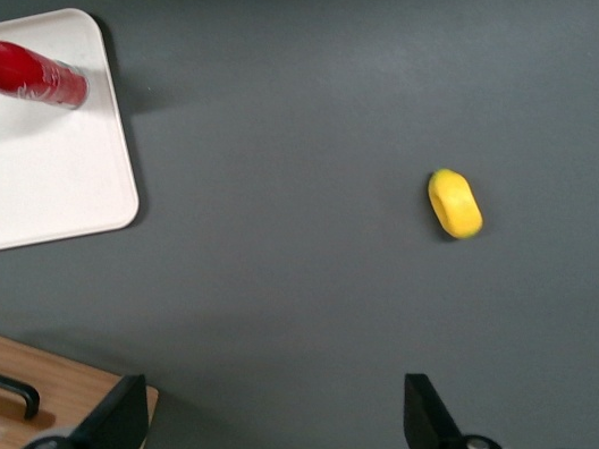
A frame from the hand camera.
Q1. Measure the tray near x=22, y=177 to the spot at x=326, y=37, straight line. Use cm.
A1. 42 centimeters

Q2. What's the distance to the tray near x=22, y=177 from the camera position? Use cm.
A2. 56 centimeters

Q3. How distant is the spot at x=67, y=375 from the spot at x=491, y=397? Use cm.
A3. 56 centimeters

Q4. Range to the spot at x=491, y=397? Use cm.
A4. 59 centimeters

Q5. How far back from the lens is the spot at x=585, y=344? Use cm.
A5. 58 centimeters

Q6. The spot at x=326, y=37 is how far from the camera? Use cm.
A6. 53 centimeters

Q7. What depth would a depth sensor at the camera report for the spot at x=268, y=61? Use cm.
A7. 54 centimeters

